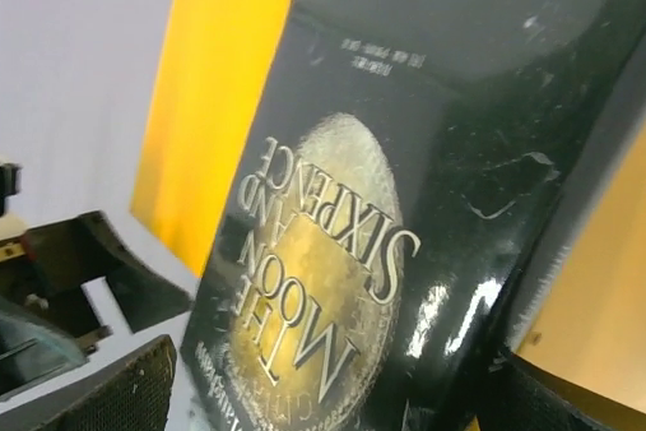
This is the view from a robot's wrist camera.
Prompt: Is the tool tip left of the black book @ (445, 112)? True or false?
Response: true

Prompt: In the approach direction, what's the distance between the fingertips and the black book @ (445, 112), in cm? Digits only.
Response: 3.8

